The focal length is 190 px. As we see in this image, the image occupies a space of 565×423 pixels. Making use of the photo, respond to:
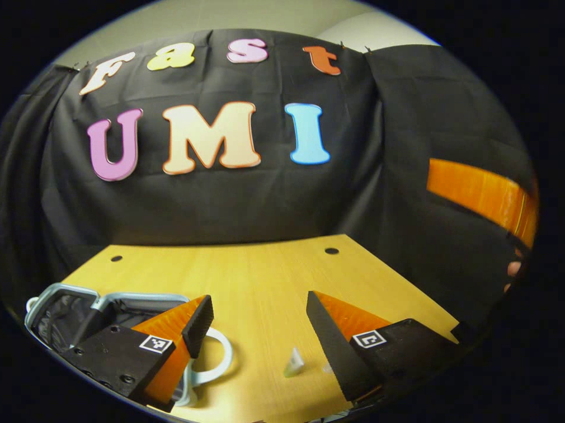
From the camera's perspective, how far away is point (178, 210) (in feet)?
2.041

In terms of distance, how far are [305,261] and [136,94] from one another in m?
0.991

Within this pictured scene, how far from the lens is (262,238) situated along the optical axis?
739mm

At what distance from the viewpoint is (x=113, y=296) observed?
235 mm

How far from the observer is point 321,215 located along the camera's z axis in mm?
768

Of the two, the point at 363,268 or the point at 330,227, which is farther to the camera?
the point at 330,227

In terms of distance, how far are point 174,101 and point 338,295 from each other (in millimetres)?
893

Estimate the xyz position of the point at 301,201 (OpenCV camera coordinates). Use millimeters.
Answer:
(75, -45, 726)

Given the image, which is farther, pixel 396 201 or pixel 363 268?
pixel 396 201

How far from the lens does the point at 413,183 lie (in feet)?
2.173

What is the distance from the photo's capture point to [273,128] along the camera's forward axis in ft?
2.088

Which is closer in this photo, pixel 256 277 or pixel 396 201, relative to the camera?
pixel 256 277

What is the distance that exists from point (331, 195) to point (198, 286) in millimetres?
614

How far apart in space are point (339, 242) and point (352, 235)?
0.136 metres

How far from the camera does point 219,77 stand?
21.00 inches

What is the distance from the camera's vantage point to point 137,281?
1.283ft

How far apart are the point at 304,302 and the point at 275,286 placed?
0.312 ft

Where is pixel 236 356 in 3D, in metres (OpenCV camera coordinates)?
(-0.066, 0.282, 0.221)

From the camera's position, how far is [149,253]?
0.565m

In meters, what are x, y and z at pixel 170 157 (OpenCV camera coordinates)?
(-0.391, -0.223, 0.558)

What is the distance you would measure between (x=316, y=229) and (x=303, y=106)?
1.889 feet
